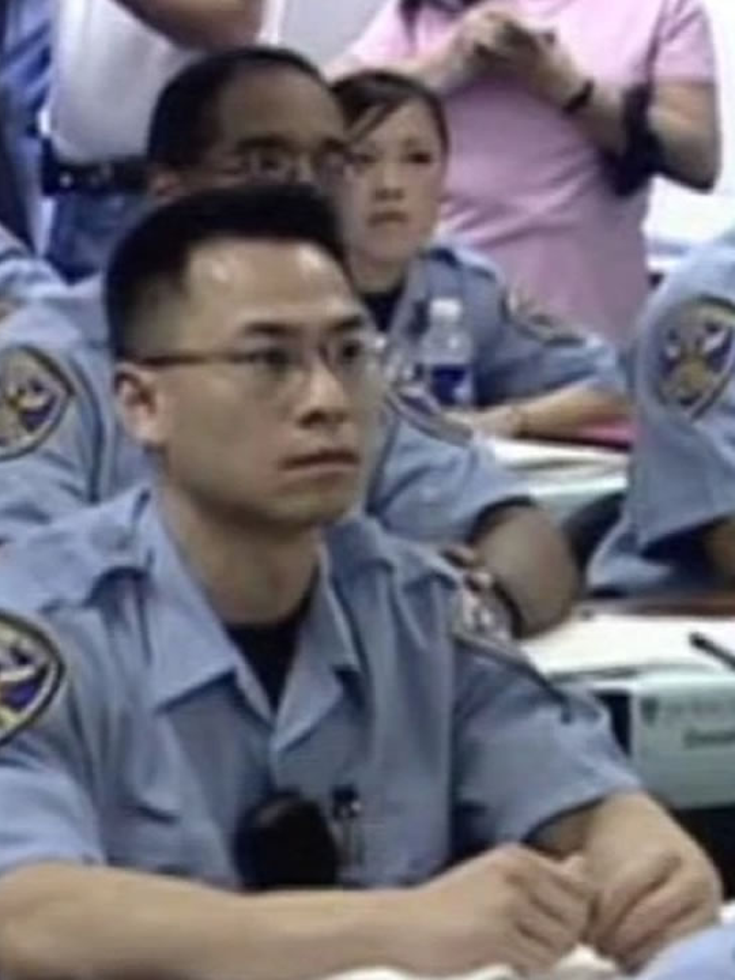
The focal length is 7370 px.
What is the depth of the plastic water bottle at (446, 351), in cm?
997.7
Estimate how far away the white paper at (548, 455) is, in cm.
925.8
